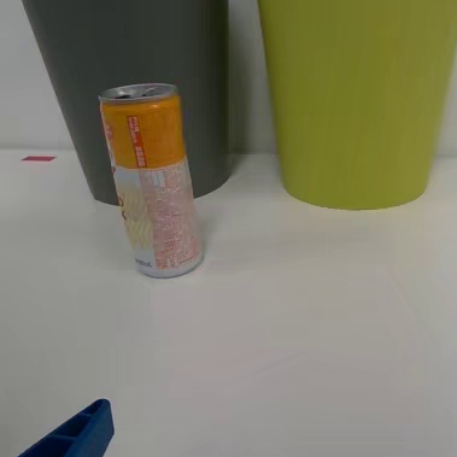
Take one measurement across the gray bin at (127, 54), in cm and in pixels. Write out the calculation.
Real span ≈ 17.0 cm
Opposite edges: (47, 71), (228, 71)
Span in the image = 228 - 47 = 181 px
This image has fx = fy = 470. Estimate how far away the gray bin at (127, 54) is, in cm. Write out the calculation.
Depth = focal length × real span / span in the image = 470 × 17.0 / 181 = 44.1 cm
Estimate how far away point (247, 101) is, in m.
0.601
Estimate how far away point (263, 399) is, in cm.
25.5
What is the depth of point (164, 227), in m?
0.340
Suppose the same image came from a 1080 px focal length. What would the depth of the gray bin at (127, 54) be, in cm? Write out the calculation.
Depth = focal length × real span / span in the image = 1080 × 17.0 / 181 = 101.4 cm
